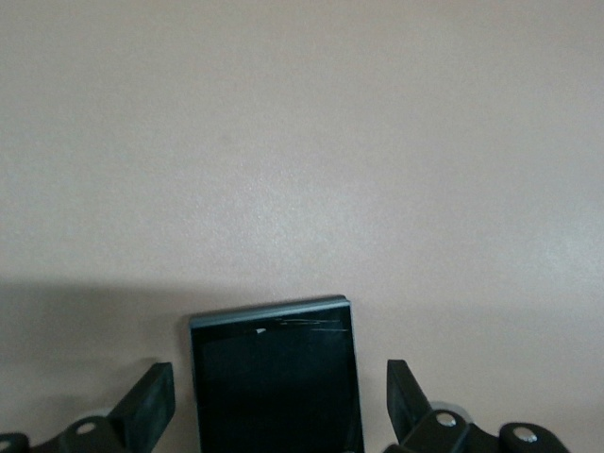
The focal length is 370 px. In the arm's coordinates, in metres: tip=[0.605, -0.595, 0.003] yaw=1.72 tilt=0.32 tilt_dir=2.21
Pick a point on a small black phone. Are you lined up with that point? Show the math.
Small black phone: pixel (276, 378)
Where the gripper would land: (281, 368)
Offset right in the image: about -0.003 m
Offset up in the image: about -0.005 m
Image right, in the arm's axes = (cos(yaw), sin(yaw)) = (cos(1.72), sin(1.72)) = (-0.149, 0.989)
Image up, in the arm's axes = (-sin(yaw), cos(yaw)) = (-0.989, -0.149)
Move = offset right * image right + offset up * image up = -0.003 * (-0.149, 0.989) + (-0.005) * (-0.989, -0.149) = (0.005, -0.002) m
New position = tip + move = (0.605, -0.595) + (0.005, -0.002) = (0.610, -0.597) m
Distance to move = sqrt(0.005^2 + (-0.002)^2) = 0.005 m
Lined up (within 0.02 m)? 0.005 < 0.02, so yes
